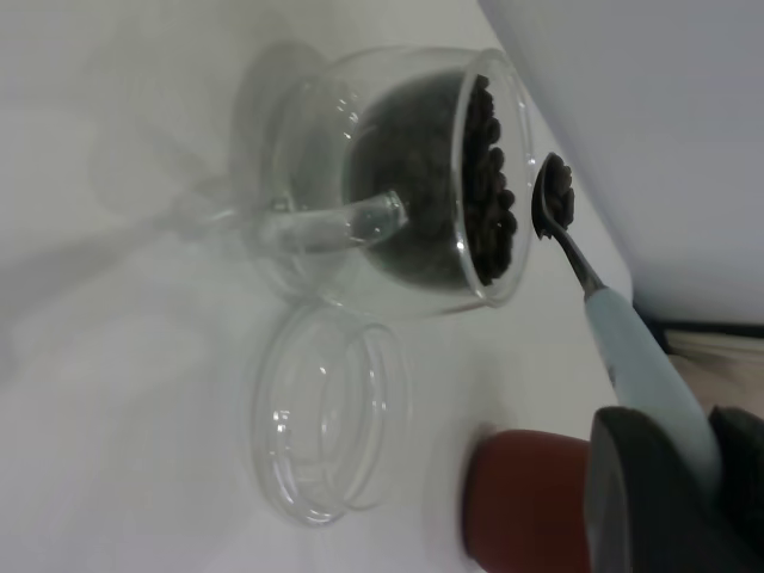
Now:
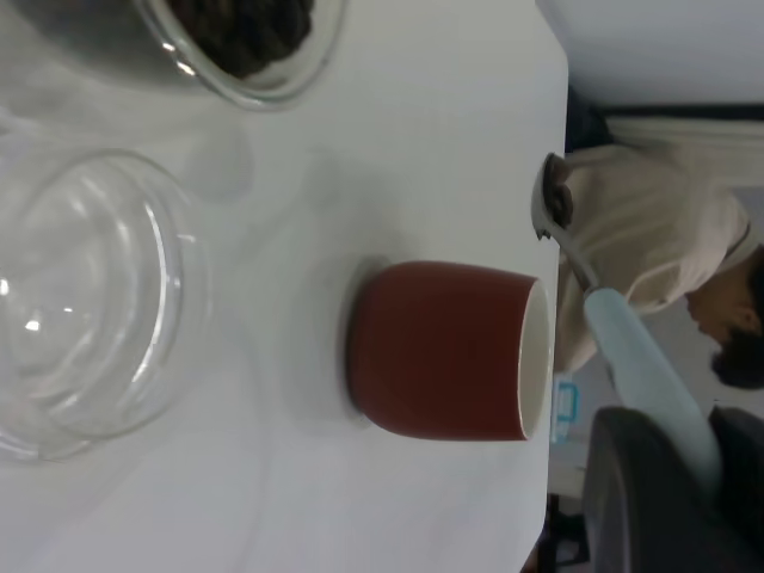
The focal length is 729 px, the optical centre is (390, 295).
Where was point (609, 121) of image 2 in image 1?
[668, 333]
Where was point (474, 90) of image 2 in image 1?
[560, 297]
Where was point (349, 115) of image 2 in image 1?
[478, 309]
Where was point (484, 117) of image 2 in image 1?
[566, 319]
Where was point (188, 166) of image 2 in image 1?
[390, 335]
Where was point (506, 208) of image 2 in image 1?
[581, 398]
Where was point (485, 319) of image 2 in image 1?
[580, 473]
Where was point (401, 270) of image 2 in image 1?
[510, 431]
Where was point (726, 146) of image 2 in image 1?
out of view
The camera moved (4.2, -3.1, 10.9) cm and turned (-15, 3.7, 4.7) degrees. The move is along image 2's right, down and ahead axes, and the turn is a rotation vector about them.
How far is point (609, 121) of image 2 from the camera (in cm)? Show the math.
Same point in image 1: (668, 333)
Lens distortion: small
Corrected for the turn = (668, 333) rotated by (15, -3.7, -4.7) degrees = (616, 120)
Parallax in x = 616 - 609 = 7 px, too small to triangulate
Depth by eye: about 116.6 cm
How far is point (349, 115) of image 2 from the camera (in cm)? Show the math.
Same point in image 1: (478, 309)
Lens distortion: small
Corrected for the turn = (478, 309) rotated by (15, -3.7, -4.7) degrees = (425, 110)
Parallax in x = 425 - 349 = 76 px
Pixels from centre = 425 - 390 = 35 px
Depth = (focal length * move right - pixels from centre * move ahead) / parallax = (729 * 4.2 - 35 * 10.9) / 76 = (3061.8 - 381.5) / 76 = 2680.3 / 76 = 35.3 cm
